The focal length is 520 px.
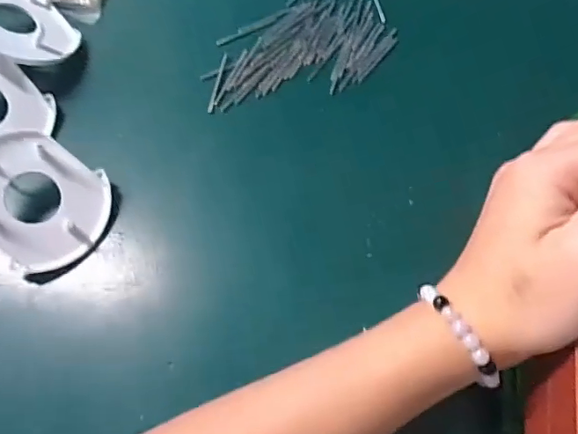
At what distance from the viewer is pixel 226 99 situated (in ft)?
1.005

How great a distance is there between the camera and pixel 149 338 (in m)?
0.513

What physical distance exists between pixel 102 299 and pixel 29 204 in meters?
0.202

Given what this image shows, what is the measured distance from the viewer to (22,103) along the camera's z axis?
0.955ft

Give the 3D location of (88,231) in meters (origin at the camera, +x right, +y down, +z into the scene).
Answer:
(-0.105, 0.008, 0.268)

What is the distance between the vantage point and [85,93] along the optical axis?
0.392 meters

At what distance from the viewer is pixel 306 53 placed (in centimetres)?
32.0

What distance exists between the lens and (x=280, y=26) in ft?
1.082

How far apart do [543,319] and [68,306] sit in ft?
1.232

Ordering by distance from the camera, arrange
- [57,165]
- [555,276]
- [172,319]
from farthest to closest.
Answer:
[172,319]
[57,165]
[555,276]

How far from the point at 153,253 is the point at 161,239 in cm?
1.8

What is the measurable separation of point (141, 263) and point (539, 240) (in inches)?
16.21

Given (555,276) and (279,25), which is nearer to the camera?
(555,276)

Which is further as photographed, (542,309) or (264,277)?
(264,277)

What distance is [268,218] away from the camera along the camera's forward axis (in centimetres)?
60.4

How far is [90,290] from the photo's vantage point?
1.509ft

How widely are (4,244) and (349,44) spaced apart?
22.6 centimetres

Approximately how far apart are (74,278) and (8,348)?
9.0 centimetres

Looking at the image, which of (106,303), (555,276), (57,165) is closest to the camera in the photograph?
(555,276)

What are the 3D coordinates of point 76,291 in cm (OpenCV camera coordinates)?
(-18.4, 6.5, 44.5)

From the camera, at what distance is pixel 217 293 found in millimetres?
579

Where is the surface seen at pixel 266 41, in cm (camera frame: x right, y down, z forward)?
(-1.4, -11.0, 32.4)
